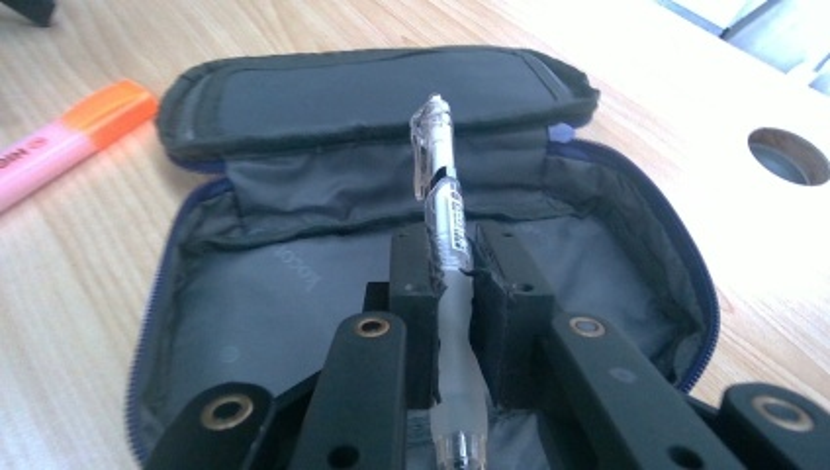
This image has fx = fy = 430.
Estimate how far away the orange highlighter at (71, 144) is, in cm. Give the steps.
Actual size ≈ 2.2 cm
Endpoints: (57, 121), (81, 159)
Size in the image = √((81 − 57)² + (159 − 121)²) = 45 px
Distance = focal length × actual size / size in the image = 430 × 2.2 / 45 = 21.0 cm
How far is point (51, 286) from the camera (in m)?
0.181
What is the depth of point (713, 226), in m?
0.231
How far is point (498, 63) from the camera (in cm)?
24.5
